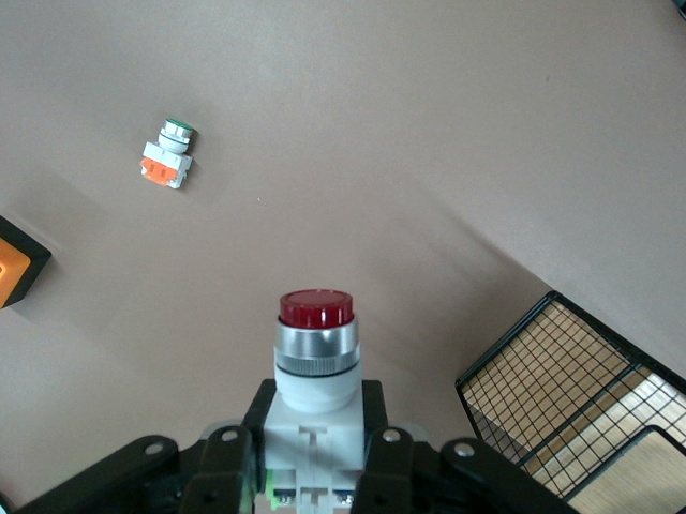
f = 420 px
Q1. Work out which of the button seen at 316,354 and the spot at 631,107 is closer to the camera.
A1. button seen at 316,354

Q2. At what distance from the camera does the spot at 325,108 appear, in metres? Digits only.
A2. 0.415

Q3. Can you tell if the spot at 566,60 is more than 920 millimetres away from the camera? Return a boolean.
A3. false

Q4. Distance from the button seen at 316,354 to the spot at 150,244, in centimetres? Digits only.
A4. 39.2

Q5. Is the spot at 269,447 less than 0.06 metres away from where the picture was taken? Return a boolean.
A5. false

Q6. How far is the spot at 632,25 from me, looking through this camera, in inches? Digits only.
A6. 15.3

